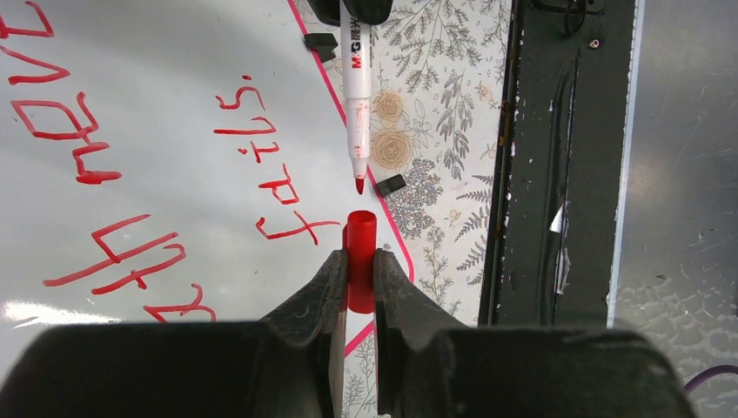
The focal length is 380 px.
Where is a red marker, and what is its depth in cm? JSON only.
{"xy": [362, 219], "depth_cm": 13.6}
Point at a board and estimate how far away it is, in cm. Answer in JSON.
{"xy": [180, 200], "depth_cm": 21.6}
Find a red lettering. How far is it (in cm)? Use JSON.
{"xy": [305, 226], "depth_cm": 27.6}
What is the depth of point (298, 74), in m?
0.31
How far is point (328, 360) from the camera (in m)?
0.07
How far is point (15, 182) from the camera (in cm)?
16.6
